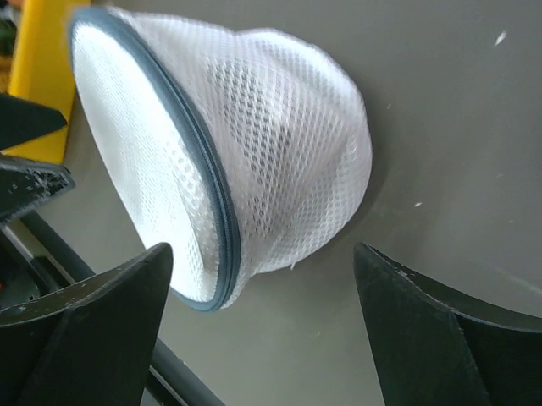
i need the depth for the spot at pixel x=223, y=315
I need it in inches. 9.9 in
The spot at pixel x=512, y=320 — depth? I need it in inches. 2.7 in
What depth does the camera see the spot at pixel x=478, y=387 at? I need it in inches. 2.5 in
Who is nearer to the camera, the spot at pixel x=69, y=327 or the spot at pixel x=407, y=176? The spot at pixel x=69, y=327
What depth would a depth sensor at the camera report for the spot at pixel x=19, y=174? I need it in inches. 6.2 in
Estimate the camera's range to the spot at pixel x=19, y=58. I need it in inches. 11.4 in
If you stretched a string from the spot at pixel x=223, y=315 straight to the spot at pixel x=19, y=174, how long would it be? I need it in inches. 6.3 in
